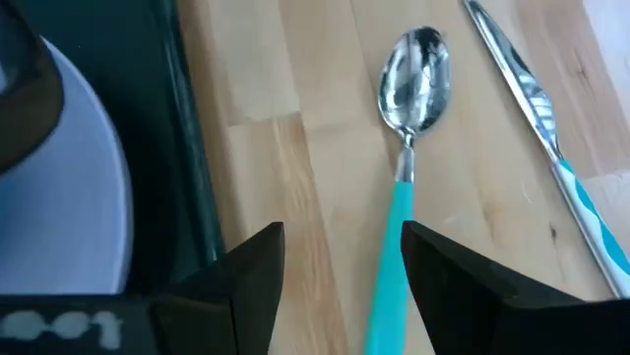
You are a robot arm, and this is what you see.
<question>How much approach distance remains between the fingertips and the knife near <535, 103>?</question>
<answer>0.074 meters</answer>
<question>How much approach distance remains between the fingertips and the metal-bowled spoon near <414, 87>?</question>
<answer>0.068 meters</answer>
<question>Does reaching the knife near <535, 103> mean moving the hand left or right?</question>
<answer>Right</answer>
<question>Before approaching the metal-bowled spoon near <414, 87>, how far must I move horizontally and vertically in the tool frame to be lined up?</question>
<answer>Right 0.038 meters and up 0.045 meters</answer>
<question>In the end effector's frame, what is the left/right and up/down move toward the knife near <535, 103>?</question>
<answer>Right 0.104 meters and up 0.037 meters</answer>
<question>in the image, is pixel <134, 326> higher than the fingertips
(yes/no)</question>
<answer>No</answer>
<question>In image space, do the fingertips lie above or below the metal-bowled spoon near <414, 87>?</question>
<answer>Below</answer>
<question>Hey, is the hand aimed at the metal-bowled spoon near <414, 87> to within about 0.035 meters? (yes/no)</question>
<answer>No</answer>
